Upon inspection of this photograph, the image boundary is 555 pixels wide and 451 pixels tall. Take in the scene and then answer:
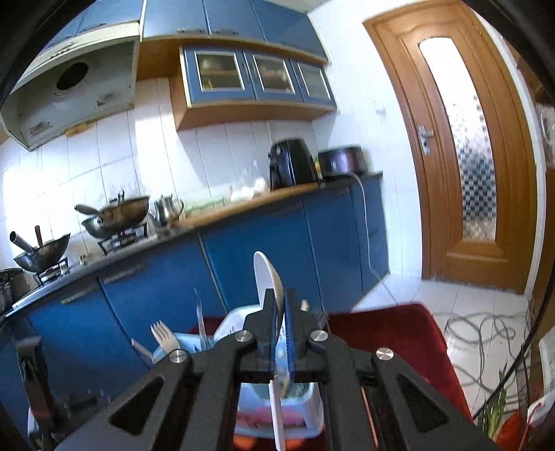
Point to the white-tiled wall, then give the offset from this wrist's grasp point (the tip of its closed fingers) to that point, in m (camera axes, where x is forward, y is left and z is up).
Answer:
[139,156], offset (0.783, 0.759, 0.496)

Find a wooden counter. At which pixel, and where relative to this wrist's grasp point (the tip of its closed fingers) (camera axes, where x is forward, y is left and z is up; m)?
(264, 201), offset (0.658, 0.054, 0.183)

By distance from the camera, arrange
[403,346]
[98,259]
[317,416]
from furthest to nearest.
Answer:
[98,259], [403,346], [317,416]

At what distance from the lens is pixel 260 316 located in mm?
96

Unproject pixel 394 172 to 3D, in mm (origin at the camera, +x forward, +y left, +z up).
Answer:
(1234, -787, 465)

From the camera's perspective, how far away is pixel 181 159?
1.06 m

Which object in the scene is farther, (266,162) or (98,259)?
(266,162)

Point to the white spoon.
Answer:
(269, 278)

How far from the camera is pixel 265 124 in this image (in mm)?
1352

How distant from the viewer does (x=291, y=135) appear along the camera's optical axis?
58.34 inches

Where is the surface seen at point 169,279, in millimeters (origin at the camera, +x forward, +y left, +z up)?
(619, 353, -124)

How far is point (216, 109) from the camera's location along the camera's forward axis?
0.91 metres

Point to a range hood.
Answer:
(73, 87)

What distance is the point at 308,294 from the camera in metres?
1.00

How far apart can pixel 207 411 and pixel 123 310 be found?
703mm

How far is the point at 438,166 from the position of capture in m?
0.96

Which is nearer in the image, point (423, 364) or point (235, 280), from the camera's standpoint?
point (423, 364)

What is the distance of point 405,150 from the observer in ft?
3.63

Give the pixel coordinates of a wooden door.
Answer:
(468,167)

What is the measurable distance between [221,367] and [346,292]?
123.3 centimetres

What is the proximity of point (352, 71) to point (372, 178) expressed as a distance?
83.5 cm

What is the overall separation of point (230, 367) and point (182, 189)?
119.5cm
